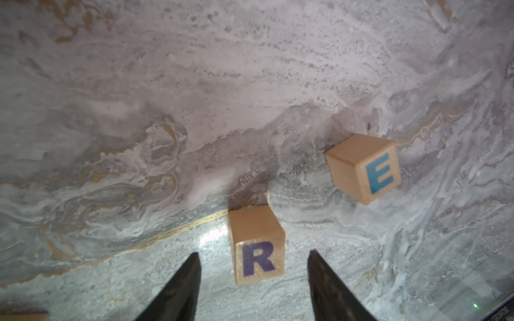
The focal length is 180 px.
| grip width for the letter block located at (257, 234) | 31 millimeters |
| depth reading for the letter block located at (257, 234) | 101 millimeters |
